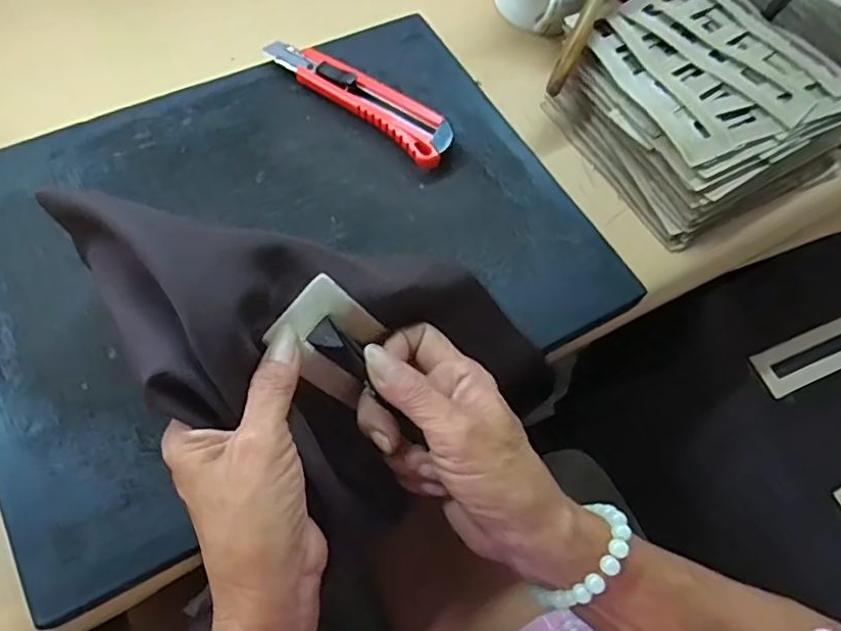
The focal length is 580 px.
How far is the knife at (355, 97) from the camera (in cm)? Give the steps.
Edge pixels: (271, 43), (439, 161)
Real span across the line of sight ≈ 14.9 cm
Span in the image = √((439 - 271)² + (161 - 43)²) = 205 px
Distance = focal length · real span / span in the image = 580 · 14.9 / 205 = 42.2 cm
